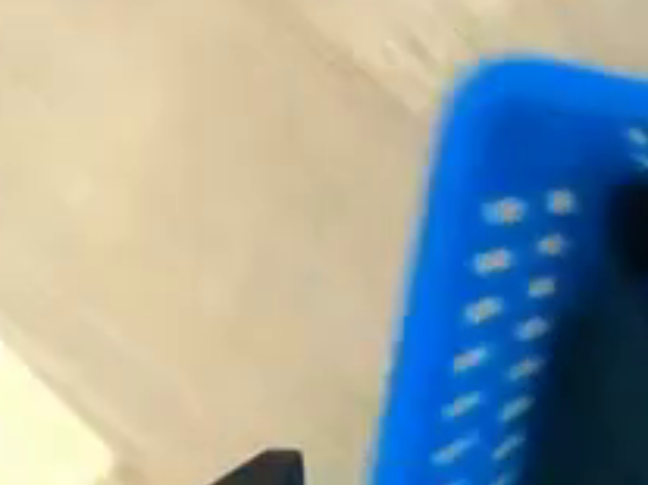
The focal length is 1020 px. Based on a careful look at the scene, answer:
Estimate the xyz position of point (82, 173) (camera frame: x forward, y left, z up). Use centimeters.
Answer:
(21.0, 4.7, 1.3)

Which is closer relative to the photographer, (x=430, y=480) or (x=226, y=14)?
(x=430, y=480)

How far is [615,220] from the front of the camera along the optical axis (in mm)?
153

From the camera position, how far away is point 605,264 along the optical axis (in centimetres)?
15.5

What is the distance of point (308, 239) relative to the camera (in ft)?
0.63

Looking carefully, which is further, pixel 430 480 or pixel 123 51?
pixel 123 51

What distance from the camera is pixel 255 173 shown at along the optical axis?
196mm

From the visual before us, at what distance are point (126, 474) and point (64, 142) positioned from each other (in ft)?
0.23

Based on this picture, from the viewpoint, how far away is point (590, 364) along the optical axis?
0.515ft

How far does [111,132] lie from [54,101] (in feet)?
0.04

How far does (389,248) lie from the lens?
0.19 metres

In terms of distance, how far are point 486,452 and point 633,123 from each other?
2.49 inches

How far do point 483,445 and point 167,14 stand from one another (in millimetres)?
101

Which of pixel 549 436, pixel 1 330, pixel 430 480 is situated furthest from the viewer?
pixel 1 330

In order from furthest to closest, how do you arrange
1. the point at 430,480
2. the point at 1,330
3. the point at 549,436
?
the point at 1,330 > the point at 549,436 > the point at 430,480

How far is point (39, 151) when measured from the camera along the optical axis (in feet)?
0.70

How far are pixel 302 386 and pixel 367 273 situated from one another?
0.03 m

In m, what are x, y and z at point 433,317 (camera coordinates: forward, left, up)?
(0.124, -0.014, -0.009)

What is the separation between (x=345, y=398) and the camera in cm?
19.4

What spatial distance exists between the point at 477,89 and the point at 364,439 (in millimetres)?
94

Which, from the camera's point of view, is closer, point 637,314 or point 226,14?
point 637,314

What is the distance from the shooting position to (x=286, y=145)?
0.19 meters

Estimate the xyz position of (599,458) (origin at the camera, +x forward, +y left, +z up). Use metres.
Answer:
(0.159, -0.045, -0.035)
